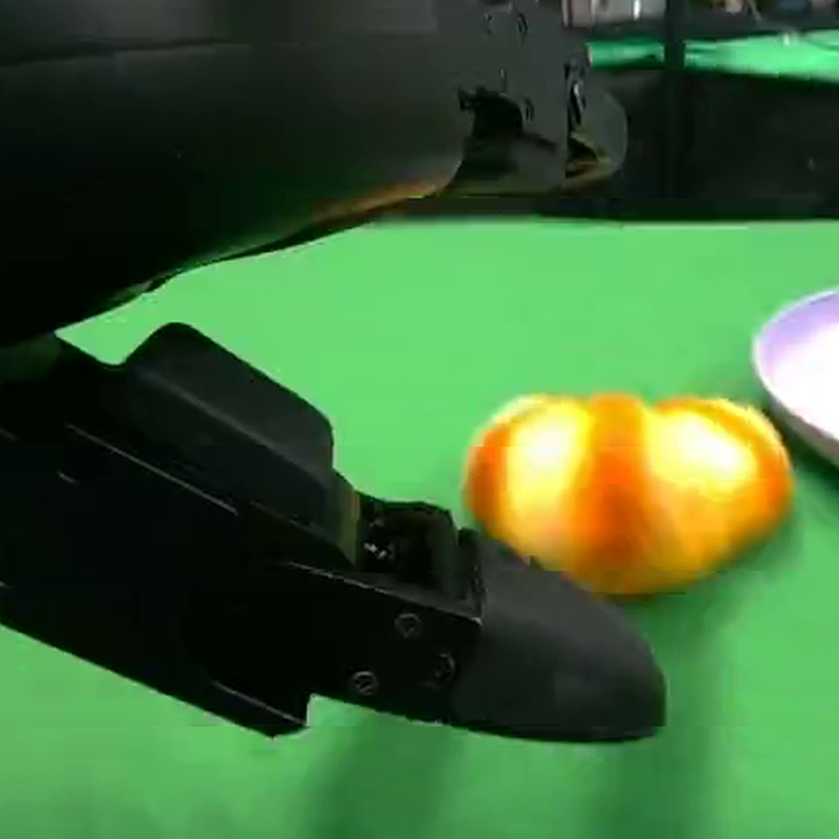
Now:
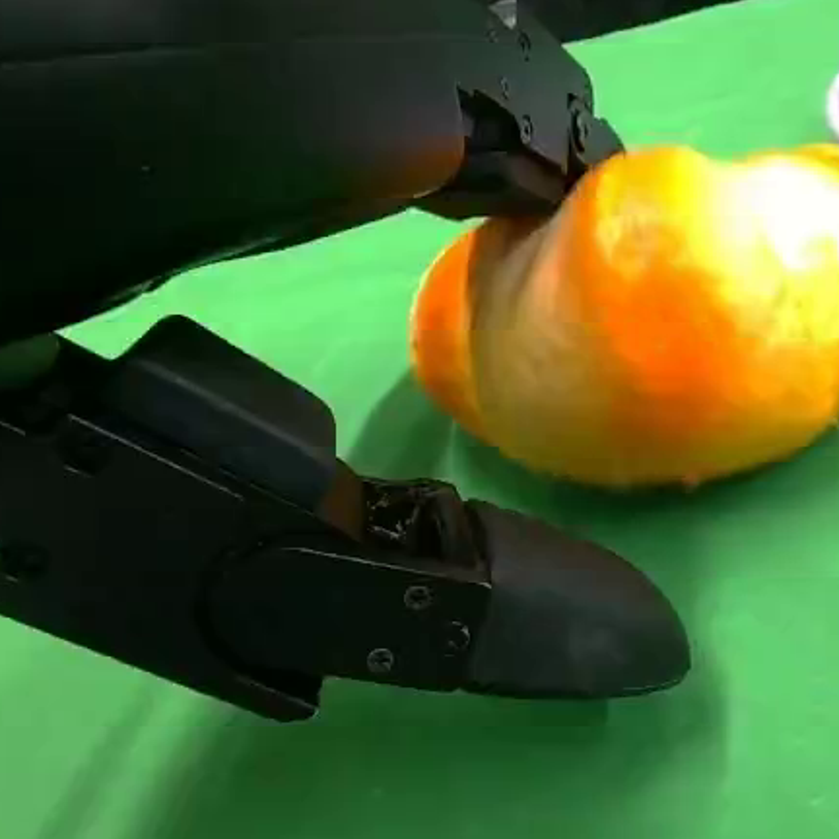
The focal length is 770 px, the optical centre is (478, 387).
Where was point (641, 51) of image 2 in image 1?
[621, 246]
